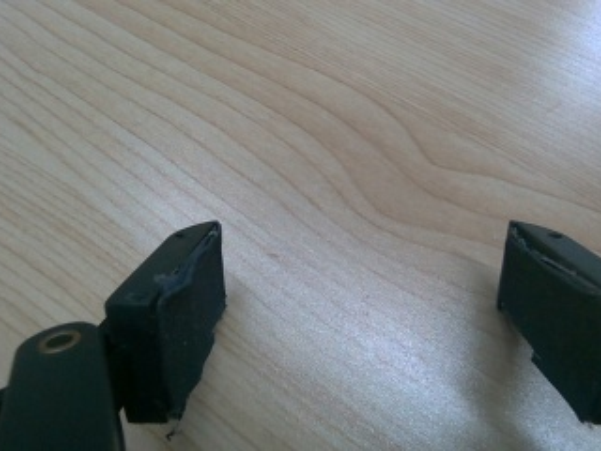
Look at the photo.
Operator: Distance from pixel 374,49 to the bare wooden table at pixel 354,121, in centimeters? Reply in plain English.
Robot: I'd say 3.7 centimeters.
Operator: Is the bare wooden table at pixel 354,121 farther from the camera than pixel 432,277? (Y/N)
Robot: Y.
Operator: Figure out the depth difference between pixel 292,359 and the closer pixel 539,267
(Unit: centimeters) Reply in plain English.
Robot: The gap is 2.8 centimeters.
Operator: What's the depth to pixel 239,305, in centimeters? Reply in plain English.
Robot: I'd say 10.9 centimeters.
